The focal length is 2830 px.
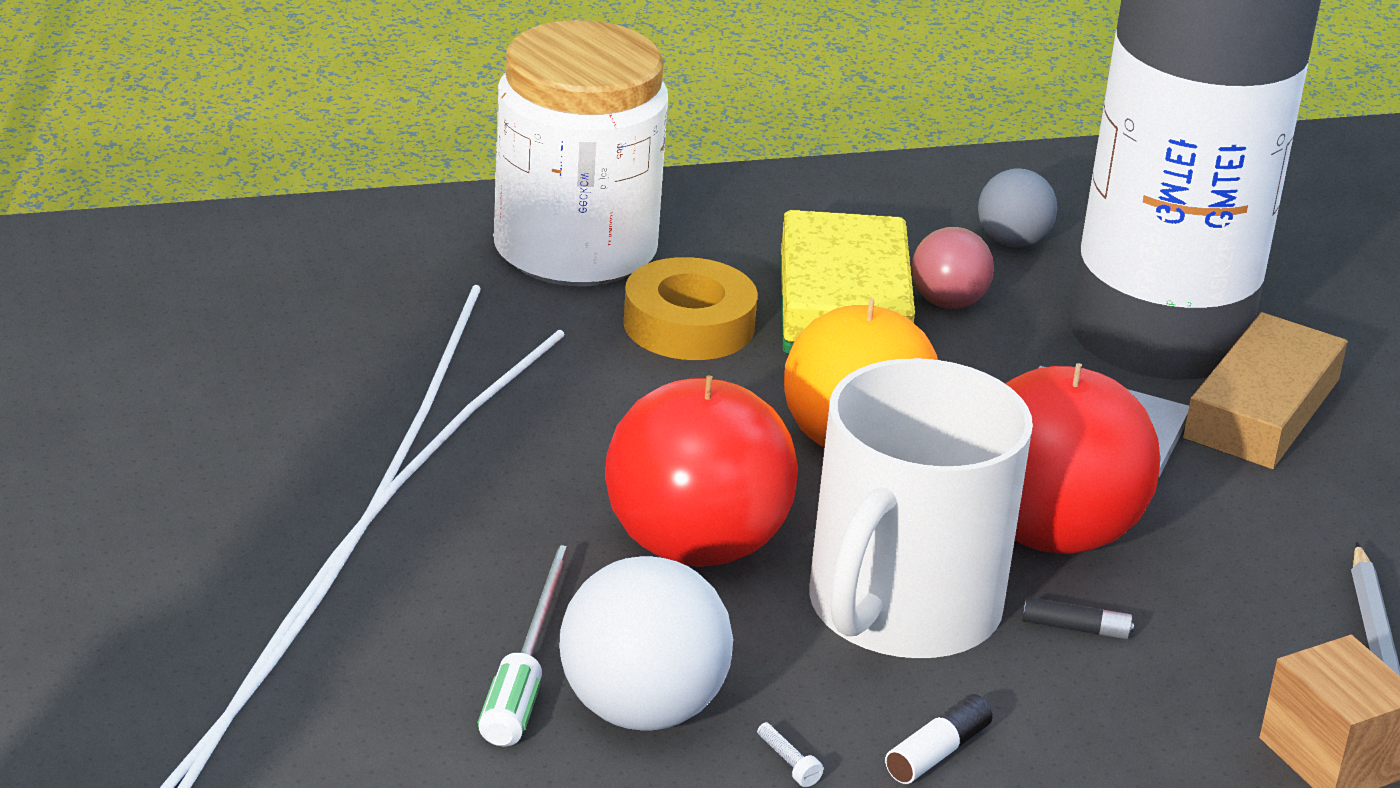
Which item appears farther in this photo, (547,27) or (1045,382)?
(547,27)

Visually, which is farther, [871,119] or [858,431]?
[871,119]

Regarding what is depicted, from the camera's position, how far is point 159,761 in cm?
106.5

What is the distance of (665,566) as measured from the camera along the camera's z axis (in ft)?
3.539

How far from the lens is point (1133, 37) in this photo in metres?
1.274

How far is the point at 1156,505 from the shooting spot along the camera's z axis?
125.3 cm

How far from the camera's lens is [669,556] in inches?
46.06

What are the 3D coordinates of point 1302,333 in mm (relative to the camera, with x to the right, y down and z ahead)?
(285, -29, 1340)

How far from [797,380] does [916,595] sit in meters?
0.148

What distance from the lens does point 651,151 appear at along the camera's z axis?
135.1cm

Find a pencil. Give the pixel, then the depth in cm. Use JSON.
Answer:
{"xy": [1373, 610], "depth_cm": 118.1}

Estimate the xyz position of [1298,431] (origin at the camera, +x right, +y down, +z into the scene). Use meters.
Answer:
(0.276, 0.017, 1.305)

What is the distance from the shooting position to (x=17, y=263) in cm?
135.9

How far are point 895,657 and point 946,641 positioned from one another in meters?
0.022

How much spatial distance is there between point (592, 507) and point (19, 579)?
24.2 centimetres

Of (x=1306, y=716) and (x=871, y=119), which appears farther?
(x=871, y=119)

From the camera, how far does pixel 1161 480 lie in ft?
4.165

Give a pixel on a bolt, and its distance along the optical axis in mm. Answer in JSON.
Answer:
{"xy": [801, 765], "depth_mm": 1072}

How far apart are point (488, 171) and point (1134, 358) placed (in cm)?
151.1
